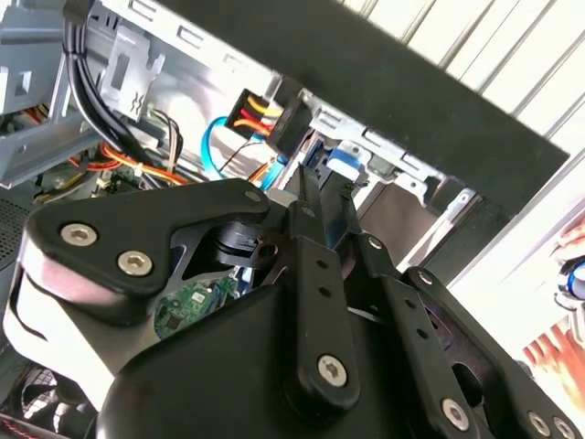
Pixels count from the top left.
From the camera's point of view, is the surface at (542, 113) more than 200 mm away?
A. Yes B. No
A.

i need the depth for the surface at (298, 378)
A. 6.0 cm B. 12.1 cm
A.

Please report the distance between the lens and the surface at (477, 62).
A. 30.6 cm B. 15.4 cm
A.

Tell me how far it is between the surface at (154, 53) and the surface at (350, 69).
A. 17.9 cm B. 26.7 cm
A.

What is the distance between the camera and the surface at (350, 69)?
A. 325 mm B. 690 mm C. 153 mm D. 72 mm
C.

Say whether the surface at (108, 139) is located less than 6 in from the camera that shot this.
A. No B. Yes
A.

